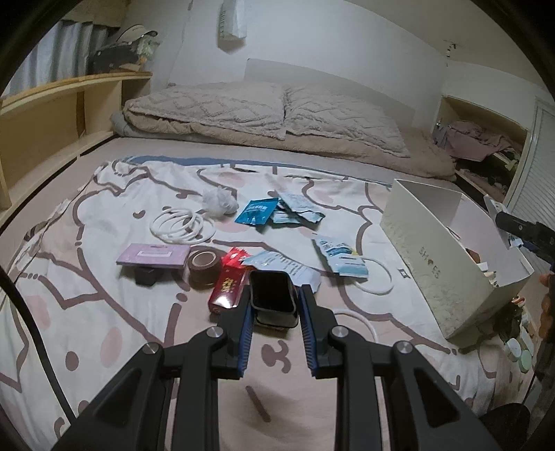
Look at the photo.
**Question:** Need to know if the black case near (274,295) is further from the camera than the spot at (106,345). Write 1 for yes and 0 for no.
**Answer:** 0

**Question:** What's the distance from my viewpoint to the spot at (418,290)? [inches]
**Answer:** The depth is 11.3in.

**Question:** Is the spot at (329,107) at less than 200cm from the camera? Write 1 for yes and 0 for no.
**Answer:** 1

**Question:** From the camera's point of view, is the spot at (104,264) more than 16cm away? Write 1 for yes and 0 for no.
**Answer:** 1

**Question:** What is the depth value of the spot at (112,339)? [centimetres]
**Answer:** Depth: 15.0cm.

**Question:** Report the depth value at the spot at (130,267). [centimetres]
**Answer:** Approximately 23.3cm.

